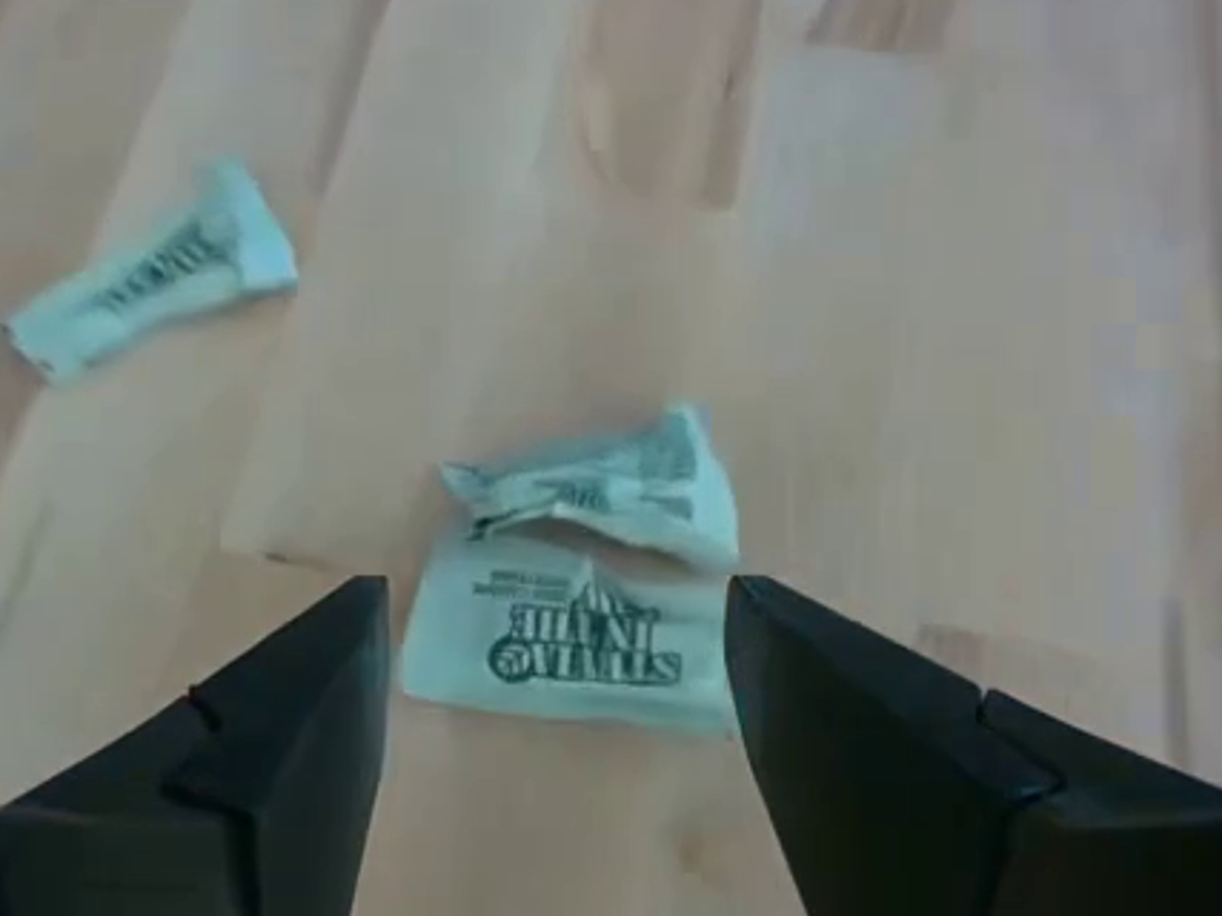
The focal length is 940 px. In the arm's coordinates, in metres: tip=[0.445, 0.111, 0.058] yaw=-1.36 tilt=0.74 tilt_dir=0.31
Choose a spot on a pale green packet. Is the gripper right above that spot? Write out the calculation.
Pale green packet: at (548, 639)
Spot straight below the gripper: (579, 694)
Gap right in the image ~ -0.005 m
Gap up in the image ~ 0.009 m
Image right, in the arm's axes = (cos(yaw), sin(yaw)) = (cos(-1.36), sin(-1.36)) = (0.209, -0.978)
Image up, in the arm's axes = (-sin(yaw), cos(yaw)) = (0.978, 0.209)
Move = gap right * image right + gap up * image up = -0.005 * (0.209, -0.978) + 0.009 * (0.978, 0.209) = (0.008, 0.007) m
Goal = tip + move = (0.445, 0.111) + (0.008, 0.007) = (0.453, 0.118) m
Length of the move = sqrt(0.008**2 + 0.007**2) = 0.011 m
Lined up (within 0.02 m)? 0.011 < 0.02, so yes
